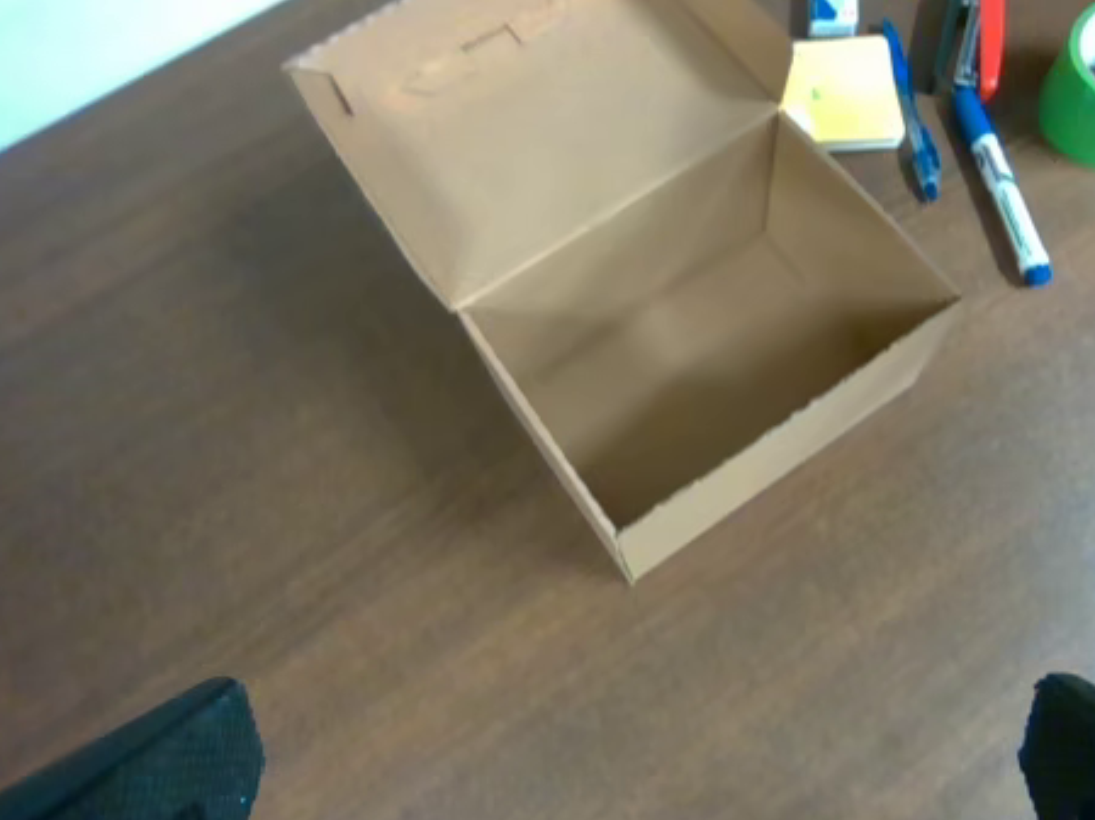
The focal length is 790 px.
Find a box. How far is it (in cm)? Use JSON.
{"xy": [689, 290], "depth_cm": 47.1}
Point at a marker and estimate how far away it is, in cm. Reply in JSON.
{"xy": [976, 130], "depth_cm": 48.4}
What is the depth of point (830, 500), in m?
0.425
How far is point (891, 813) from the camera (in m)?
0.372
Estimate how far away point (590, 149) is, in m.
0.388
